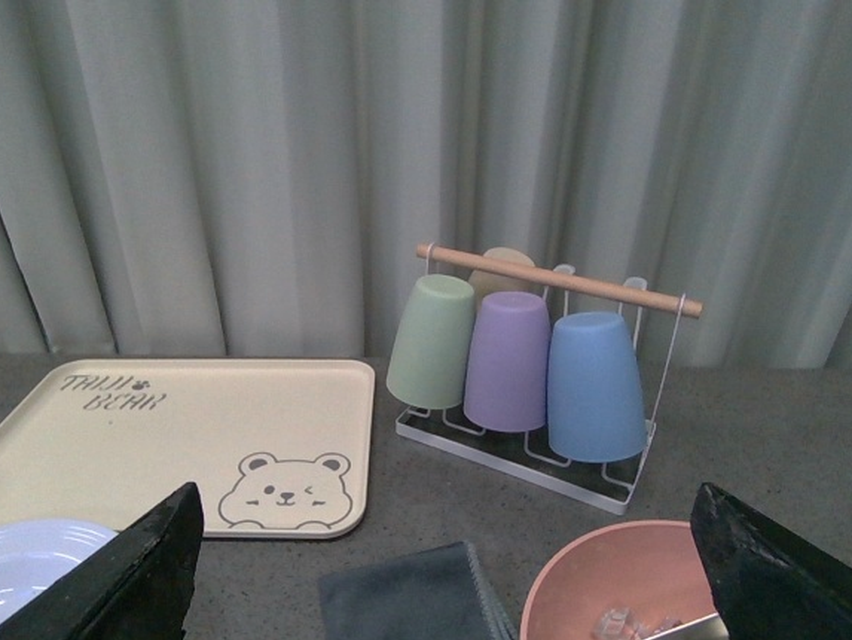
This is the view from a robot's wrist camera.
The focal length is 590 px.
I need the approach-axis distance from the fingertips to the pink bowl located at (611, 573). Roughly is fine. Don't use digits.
Eighteen centimetres
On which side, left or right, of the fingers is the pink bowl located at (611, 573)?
Right
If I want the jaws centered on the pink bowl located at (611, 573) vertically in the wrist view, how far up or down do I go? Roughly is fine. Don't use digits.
Down: twenty-three centimetres
